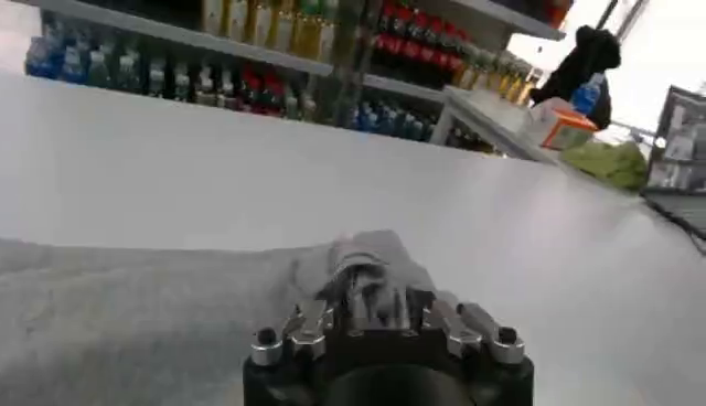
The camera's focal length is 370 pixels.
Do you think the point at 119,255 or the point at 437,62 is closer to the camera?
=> the point at 119,255
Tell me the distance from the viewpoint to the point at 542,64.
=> about 68.2 inches
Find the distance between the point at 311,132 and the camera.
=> about 21.3 inches
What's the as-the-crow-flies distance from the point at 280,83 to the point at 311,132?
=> about 35.6 inches
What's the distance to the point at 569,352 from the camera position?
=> about 12.6 inches
